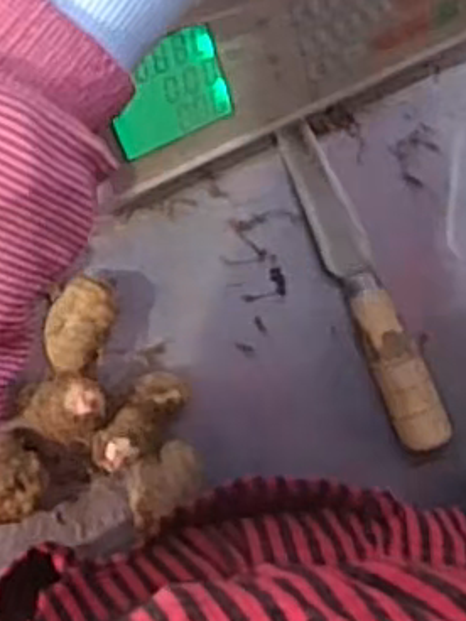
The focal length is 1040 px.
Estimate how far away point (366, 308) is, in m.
0.52
